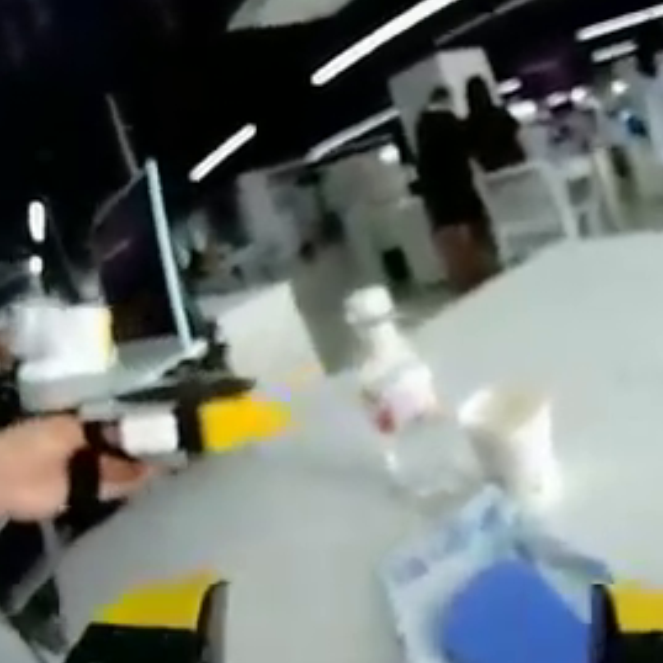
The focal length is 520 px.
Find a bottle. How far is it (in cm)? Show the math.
Position in the image: (420, 435)
Endpoints: (369, 408), (436, 382)
Size in pixels = sqrt((436 - 369)^2 + (408 - 382)^2) = 72 px
True size ≈ 5.7 cm
Depth = focal length * true size / size in pixels = 520 * 5.7 / 72 = 41.2 cm
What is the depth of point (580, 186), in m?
3.297
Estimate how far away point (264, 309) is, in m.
2.110
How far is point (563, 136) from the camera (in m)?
3.268
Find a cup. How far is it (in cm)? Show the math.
Position in the image: (504, 420)
Endpoints: (474, 450), (549, 439)
Size in pixels = sqrt((549 - 474)^2 + (450 - 439)^2) = 76 px
True size ≈ 5.4 cm
Depth = focal length * true size / size in pixels = 520 * 5.4 / 76 = 36.9 cm
